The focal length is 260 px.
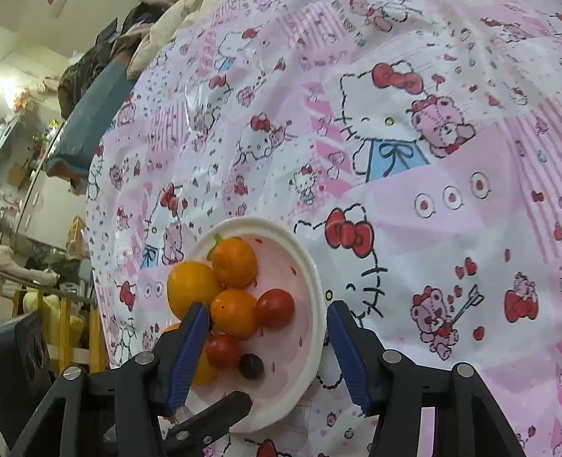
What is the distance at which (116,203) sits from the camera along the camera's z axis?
0.438 meters

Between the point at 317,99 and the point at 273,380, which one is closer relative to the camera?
the point at 273,380

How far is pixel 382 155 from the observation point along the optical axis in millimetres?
193

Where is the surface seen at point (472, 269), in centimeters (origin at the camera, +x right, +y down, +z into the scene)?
(12.1, 2.4, 13.2)

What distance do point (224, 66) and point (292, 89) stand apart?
0.187 metres

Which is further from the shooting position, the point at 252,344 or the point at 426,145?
the point at 252,344

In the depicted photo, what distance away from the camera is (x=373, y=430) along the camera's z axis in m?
0.128

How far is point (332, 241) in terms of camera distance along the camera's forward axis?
0.196 meters

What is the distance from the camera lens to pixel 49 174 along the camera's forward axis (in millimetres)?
387

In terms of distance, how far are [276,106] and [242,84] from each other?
10.8cm

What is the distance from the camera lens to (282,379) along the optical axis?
0.186m

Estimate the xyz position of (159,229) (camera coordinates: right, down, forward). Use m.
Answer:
(-0.171, 0.000, 0.342)

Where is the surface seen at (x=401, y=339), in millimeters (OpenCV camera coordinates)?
(81, 72, 150)

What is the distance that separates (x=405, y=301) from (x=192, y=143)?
37.3cm

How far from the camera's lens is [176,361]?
0.074m

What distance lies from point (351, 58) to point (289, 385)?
1.072ft

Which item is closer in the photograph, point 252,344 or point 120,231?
point 252,344

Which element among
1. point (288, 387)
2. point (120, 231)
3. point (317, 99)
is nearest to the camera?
point (288, 387)

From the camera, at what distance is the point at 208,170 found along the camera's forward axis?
1.001ft

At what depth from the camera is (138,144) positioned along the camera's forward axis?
44.6 cm

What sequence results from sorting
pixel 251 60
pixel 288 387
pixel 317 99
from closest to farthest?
pixel 288 387
pixel 317 99
pixel 251 60

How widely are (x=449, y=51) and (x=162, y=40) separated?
79.1 centimetres

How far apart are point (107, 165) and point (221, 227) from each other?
36.3cm
